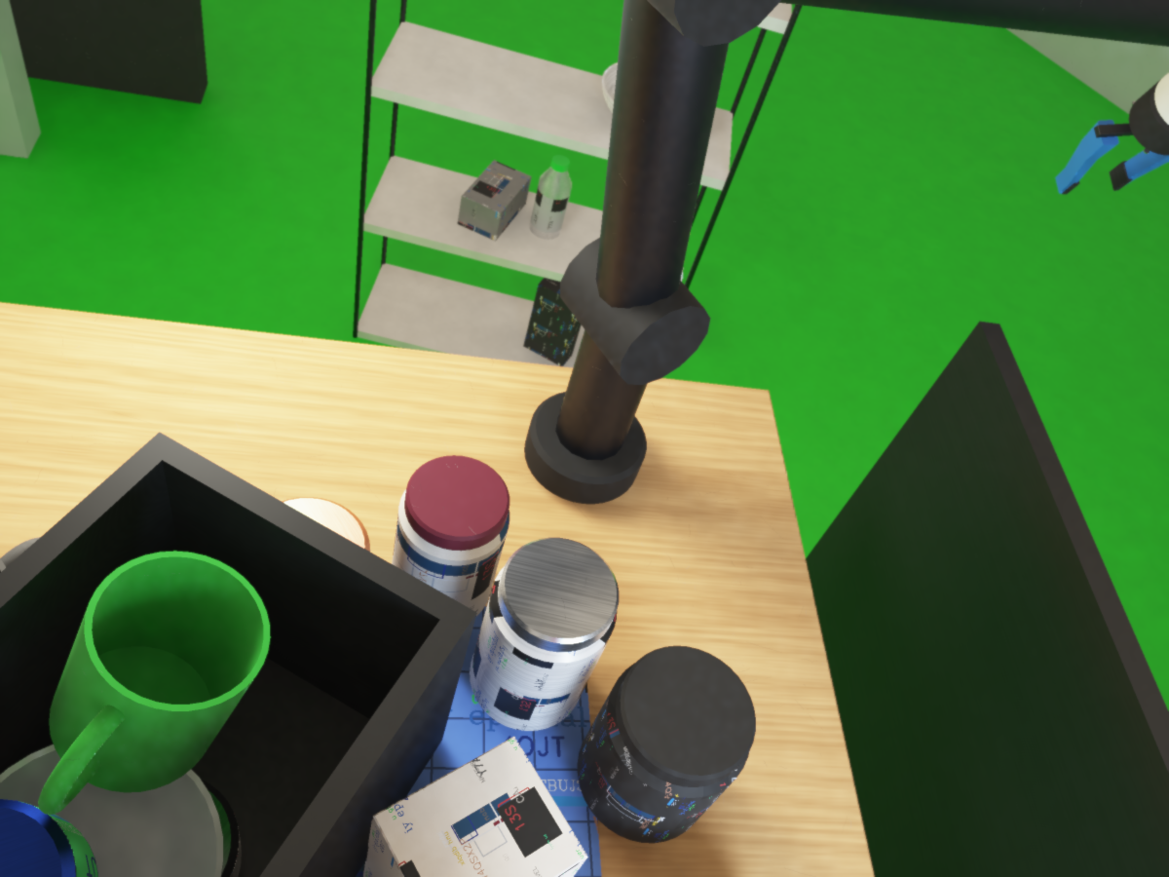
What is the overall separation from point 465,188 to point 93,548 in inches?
54.93

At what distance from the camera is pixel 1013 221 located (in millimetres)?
2668

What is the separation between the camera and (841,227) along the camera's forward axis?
2475 millimetres

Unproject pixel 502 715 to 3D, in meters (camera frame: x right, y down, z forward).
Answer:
(-0.053, 0.179, 0.637)

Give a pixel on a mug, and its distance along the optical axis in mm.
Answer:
(160, 656), 530 mm

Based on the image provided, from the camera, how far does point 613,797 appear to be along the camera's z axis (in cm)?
58.9

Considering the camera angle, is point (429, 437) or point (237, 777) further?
point (429, 437)

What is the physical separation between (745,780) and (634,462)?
247 mm

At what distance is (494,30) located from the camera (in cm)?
270.1

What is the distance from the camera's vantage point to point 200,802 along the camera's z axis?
51.1cm

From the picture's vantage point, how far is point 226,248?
196.8 cm

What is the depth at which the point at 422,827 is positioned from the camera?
47.9 cm

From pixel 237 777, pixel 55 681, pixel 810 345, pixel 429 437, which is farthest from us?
pixel 810 345

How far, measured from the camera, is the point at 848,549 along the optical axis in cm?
106.4

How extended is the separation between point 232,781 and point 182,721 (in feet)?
0.589

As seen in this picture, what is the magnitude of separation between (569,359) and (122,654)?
1.480 metres

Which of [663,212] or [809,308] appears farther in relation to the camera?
[809,308]

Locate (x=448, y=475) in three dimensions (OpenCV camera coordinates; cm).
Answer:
(-8.6, 2.3, 62.5)
